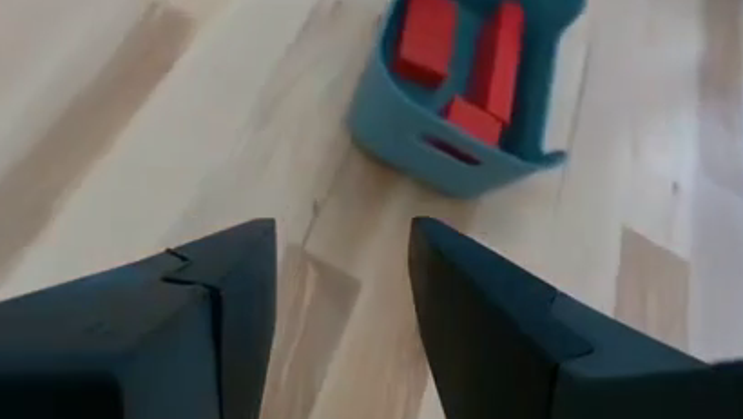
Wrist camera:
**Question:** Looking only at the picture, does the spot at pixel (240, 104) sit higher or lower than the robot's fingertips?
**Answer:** higher

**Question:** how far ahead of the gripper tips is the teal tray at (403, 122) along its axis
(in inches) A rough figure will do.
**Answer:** 6

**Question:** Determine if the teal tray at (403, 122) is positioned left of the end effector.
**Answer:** no

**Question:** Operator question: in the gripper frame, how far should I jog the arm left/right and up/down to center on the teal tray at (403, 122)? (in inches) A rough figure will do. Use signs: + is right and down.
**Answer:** [2, 1]

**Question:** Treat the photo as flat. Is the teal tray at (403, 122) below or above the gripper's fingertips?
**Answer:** above

